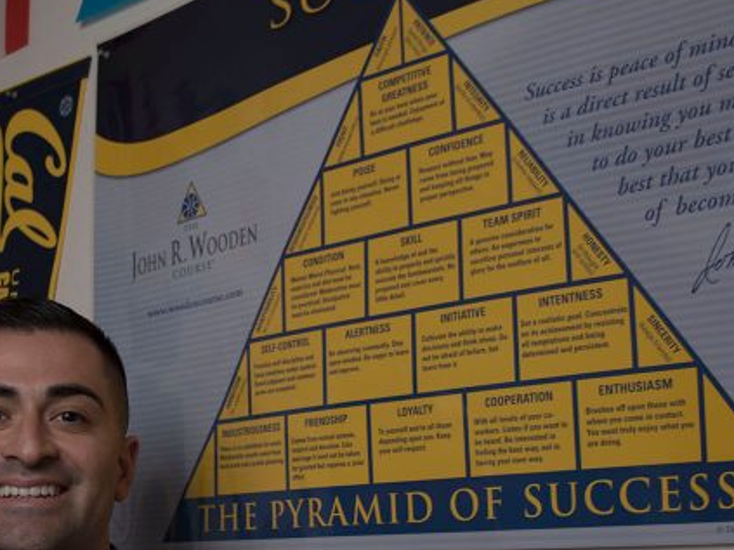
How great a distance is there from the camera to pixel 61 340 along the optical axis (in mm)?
1660

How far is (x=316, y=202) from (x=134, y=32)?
531mm

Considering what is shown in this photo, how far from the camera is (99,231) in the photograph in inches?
82.6

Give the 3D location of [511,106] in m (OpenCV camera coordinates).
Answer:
(0.17, -0.20, 1.57)

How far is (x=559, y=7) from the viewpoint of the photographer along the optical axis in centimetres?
155

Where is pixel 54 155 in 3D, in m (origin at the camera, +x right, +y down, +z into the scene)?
(-0.53, -0.20, 2.22)

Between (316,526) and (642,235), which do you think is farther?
(316,526)

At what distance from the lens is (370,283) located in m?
1.67

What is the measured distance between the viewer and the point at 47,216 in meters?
2.22

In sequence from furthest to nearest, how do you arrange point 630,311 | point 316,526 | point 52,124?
point 52,124, point 316,526, point 630,311

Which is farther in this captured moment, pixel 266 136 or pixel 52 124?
pixel 52 124

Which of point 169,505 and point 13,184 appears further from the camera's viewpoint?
point 13,184

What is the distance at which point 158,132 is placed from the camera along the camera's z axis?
2021 mm

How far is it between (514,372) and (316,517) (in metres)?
0.37

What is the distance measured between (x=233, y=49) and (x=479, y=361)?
67cm

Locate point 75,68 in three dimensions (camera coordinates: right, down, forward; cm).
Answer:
(-49, -35, 221)

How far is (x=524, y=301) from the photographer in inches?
59.3

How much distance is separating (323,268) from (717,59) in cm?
58

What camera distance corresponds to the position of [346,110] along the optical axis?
1.75 meters

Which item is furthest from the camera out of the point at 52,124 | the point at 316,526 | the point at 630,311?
the point at 52,124

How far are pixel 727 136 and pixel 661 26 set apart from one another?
15 centimetres

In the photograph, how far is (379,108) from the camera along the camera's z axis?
1.71 meters

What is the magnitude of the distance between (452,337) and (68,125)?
93 centimetres
